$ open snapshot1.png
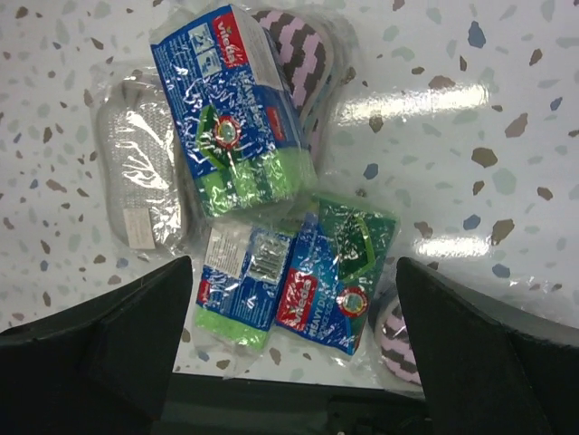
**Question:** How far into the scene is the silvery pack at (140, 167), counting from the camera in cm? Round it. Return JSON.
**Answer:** {"result_cm": 33}

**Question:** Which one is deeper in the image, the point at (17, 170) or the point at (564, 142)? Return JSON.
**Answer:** {"result": "point at (17, 170)"}

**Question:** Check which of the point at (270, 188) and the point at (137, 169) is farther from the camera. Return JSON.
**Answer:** {"result": "point at (137, 169)"}

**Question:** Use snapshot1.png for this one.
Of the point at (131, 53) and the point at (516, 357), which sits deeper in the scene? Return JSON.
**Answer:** {"result": "point at (131, 53)"}

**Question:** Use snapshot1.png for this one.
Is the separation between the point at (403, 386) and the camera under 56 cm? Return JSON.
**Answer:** {"result": true}

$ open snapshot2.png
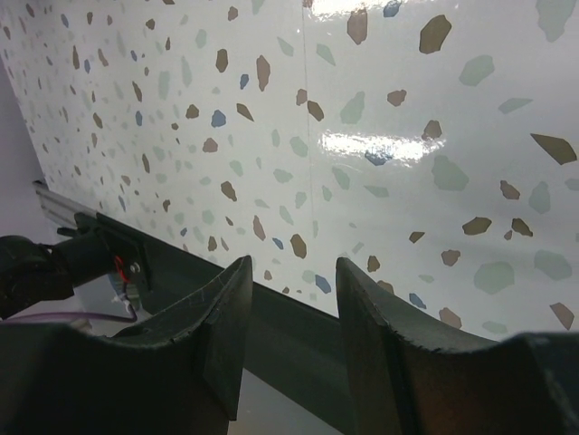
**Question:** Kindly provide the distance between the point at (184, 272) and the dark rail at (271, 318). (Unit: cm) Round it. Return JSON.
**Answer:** {"result_cm": 13}

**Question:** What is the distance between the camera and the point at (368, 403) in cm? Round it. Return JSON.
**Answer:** {"result_cm": 8}

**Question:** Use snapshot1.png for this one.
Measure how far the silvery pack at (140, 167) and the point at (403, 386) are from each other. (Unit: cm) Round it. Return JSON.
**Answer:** {"result_cm": 33}

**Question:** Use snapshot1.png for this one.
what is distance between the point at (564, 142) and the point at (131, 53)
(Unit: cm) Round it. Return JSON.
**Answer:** {"result_cm": 41}

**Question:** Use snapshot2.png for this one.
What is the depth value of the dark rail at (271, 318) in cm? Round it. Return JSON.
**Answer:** {"result_cm": 31}

